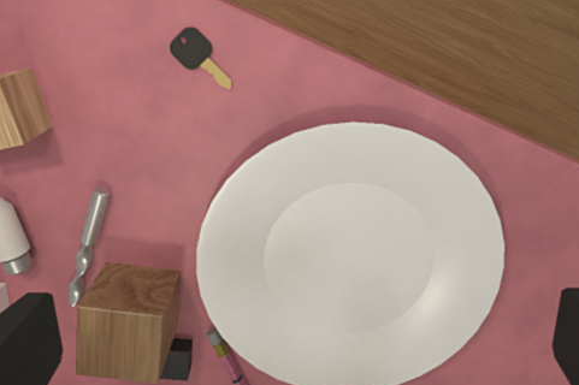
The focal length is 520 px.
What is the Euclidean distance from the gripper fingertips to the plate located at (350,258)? 26.5 centimeters
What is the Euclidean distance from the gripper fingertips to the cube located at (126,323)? 25.5 centimeters
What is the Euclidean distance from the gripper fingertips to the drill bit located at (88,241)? 28.7 centimeters
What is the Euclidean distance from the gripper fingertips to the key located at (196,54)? 24.3 centimeters
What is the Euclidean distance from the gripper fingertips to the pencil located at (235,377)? 32.2 centimeters
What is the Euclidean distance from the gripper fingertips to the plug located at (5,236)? 30.7 centimeters
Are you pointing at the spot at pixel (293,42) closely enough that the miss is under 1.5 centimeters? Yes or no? no
